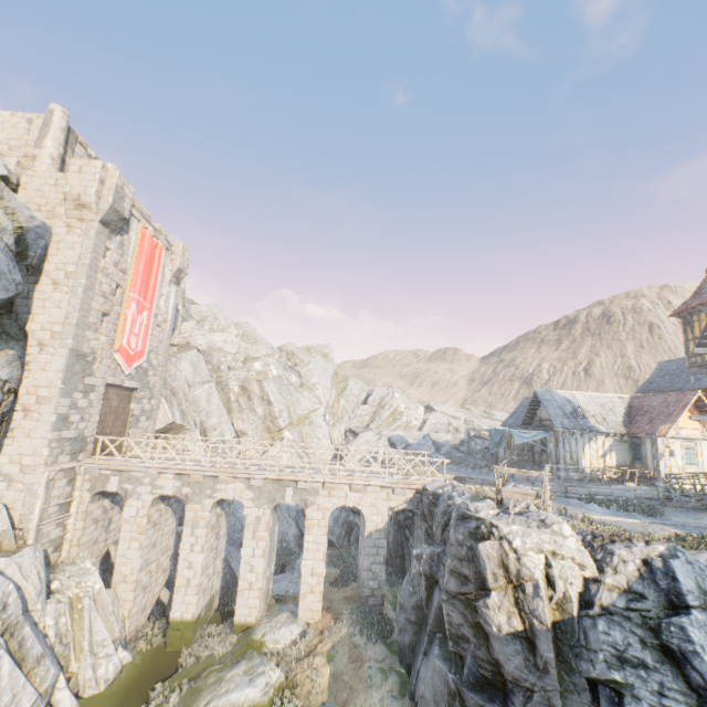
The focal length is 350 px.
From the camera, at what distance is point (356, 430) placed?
37.5 meters

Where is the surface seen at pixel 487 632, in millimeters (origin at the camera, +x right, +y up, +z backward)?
(3758, -7810, -9898)

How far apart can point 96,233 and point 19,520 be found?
1343cm

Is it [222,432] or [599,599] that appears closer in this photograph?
[599,599]

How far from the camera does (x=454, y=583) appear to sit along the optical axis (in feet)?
37.6

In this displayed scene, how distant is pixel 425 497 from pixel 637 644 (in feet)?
31.7

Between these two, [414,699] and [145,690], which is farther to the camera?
[145,690]

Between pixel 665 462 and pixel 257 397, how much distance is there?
1269 inches

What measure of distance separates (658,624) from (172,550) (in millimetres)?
22362

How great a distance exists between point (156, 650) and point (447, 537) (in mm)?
14872

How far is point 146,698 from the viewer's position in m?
13.9

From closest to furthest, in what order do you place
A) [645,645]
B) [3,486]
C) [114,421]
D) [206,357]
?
[645,645] < [3,486] < [114,421] < [206,357]

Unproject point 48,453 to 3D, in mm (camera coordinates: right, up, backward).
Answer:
(-13541, -4432, -15672)

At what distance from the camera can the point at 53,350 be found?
1642 cm

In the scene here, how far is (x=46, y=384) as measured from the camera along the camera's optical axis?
16125 mm

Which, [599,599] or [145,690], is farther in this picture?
[145,690]

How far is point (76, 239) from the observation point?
57.3 feet

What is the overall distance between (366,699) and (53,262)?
2290cm

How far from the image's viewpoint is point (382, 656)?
14328mm

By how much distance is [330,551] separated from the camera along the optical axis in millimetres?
26516

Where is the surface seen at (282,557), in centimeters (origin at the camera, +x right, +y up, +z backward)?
(-533, -1524, -2644)

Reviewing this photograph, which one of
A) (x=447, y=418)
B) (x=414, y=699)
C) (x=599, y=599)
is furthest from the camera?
(x=447, y=418)

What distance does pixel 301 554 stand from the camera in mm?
26016
